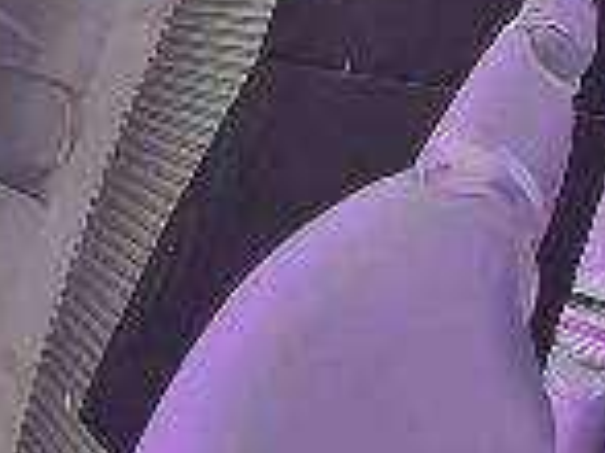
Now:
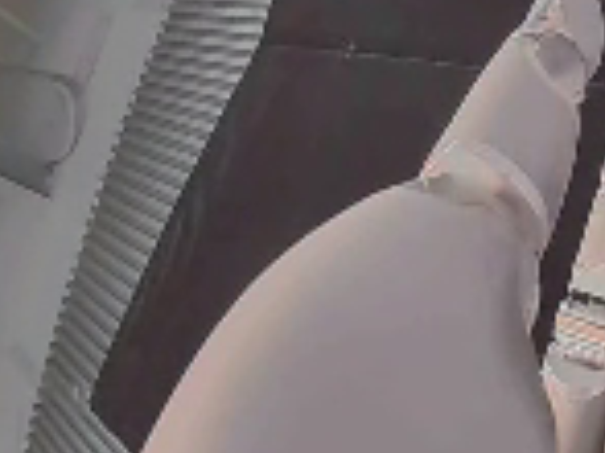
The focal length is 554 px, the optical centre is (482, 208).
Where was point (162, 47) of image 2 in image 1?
[160, 58]
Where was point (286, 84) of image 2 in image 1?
[282, 102]
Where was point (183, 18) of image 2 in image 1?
[181, 30]
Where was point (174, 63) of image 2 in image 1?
[173, 75]
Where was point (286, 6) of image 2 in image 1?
[284, 22]
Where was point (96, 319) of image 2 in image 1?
[88, 328]
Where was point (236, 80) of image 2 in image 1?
[232, 95]
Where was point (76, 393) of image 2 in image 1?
[66, 402]
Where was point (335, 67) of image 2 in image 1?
[331, 88]
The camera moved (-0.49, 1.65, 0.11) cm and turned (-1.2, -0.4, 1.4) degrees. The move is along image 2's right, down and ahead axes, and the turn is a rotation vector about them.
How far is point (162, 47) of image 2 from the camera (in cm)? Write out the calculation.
Same point in image 1: (160, 58)
Lens distortion: too large to triangulate
Depth by eye ≈ 146.0 cm
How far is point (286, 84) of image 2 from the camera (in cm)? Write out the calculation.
Same point in image 1: (282, 102)
Lens distortion: too large to triangulate
Depth by eye ≈ 110.4 cm
